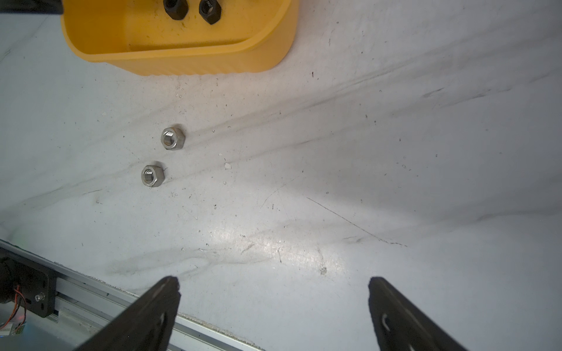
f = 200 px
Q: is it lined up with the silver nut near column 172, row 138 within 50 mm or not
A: no
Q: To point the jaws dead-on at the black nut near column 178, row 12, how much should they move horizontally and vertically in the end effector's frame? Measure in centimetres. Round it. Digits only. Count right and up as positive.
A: [-11, 14]
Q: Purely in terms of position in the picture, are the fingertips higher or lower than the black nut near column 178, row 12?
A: lower
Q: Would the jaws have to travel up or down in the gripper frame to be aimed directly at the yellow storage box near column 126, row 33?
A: up
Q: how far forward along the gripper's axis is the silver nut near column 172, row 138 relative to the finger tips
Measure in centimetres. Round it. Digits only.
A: 17
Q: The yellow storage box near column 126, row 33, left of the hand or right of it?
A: left
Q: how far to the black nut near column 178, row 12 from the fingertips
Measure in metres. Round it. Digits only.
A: 0.28
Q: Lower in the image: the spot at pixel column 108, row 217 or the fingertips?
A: the fingertips
